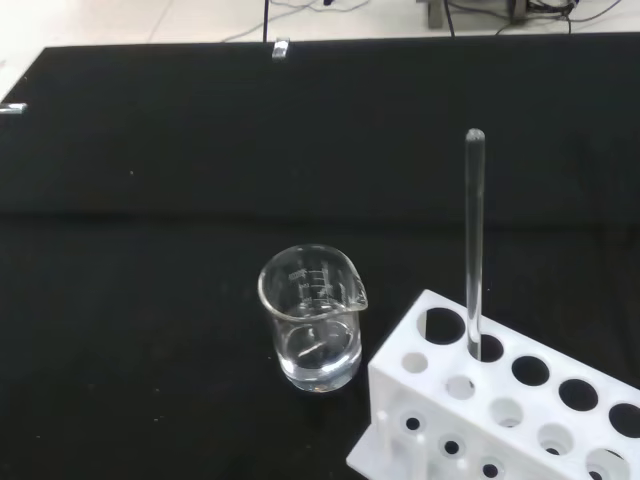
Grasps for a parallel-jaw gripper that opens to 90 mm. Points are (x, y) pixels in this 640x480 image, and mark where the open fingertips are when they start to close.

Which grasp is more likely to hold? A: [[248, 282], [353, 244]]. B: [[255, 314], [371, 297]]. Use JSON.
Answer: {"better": "B", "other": "slips"}

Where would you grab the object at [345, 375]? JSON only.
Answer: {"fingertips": [[250, 316], [376, 295]]}

